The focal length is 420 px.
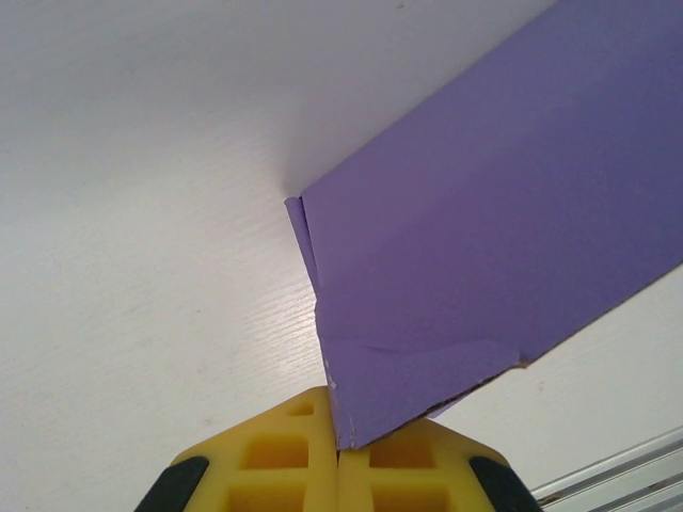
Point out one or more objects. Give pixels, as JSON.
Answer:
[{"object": "paper box", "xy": [480, 236]}]

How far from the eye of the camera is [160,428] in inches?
8.43

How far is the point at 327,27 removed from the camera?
0.172 metres

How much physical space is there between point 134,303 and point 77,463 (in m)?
0.095

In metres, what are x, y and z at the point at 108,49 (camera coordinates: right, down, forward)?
(-0.089, -0.080, 0.161)

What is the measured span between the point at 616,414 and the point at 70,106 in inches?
13.43

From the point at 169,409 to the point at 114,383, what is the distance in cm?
2.9

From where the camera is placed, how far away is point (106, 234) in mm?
182

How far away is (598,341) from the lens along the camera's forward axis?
24.2 centimetres

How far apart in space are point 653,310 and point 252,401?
0.234m

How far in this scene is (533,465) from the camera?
267 millimetres

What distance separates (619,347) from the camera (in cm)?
24.6

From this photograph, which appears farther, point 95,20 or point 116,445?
point 116,445

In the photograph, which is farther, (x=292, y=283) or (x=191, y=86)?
(x=292, y=283)

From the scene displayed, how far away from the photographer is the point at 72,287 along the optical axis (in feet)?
0.612

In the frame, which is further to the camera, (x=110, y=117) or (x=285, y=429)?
(x=110, y=117)

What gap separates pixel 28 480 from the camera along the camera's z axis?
8.30 inches

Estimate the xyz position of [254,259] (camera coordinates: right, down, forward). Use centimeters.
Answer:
(-3.9, 0.2, 19.6)
